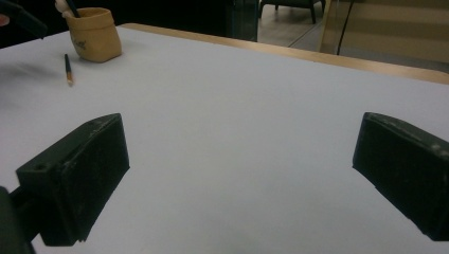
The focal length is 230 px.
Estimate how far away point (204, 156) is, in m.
0.222
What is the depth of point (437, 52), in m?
1.183
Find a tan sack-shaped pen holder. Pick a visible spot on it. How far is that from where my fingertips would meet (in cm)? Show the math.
Where the fingertips would meet: at (242, 140), depth: about 11.2 cm
Tan sack-shaped pen holder: at (94, 35), depth: about 38.7 cm
Ahead = object depth - fingertip depth = 38.7 - 11.2 = 27.5 cm
Right of the fingertips: about -22.8 cm
Down from the fingertips: about -16.1 cm
Total distance = sqrt(ahead^2 + right^2 + down^2) = sqrt(27.5^2 + (-22.8)^2 + (-16.1)^2) = 39.2 cm
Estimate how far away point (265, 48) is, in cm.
50.1
